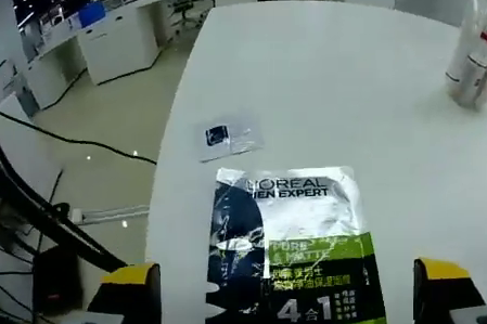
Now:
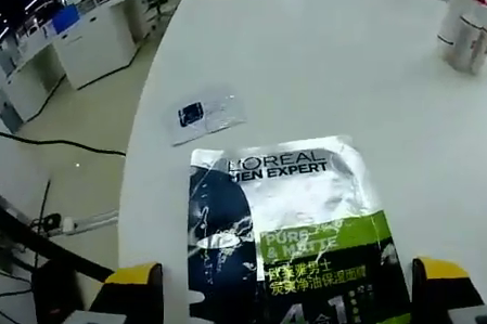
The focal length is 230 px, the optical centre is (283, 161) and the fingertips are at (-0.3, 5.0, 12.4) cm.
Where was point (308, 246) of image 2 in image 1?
[306, 255]
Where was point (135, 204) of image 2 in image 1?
[164, 206]
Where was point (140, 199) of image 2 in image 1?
[169, 204]
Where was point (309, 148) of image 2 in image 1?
[315, 176]
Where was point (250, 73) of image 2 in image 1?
[270, 100]
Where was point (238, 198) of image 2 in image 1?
[253, 212]
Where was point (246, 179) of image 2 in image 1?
[261, 197]
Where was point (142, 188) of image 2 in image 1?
[171, 195]
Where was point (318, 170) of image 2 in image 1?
[320, 195]
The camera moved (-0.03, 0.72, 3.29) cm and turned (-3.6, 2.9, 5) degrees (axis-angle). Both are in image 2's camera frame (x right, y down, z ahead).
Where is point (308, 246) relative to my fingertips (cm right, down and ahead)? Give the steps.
Same point in image 1: (306, 255)
Lens distortion: too large to triangulate
Estimated depth ~ 11.8 cm
Right of the camera ~ 1.3 cm
Down from the camera ~ 4.6 cm
From the fingertips = (right, down, depth) - fingertips = (1.3, 4.6, 11.8) - (-0.3, 5.0, 12.4) = (1.6, -0.4, -0.6) cm
Between the fingers? yes
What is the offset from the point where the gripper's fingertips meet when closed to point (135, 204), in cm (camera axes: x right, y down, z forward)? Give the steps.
Same point in image 1: (164, 206)
Lens distortion: too large to triangulate
Estimated depth ~ 13.4 cm
Right of the camera ~ -10.4 cm
Down from the camera ~ 3.0 cm
From the fingertips = (right, down, depth) - fingertips = (-10.4, 3.0, 13.4) - (-0.3, 5.0, 12.4) = (-10.1, -2.0, 1.0) cm
Between the fingers? no
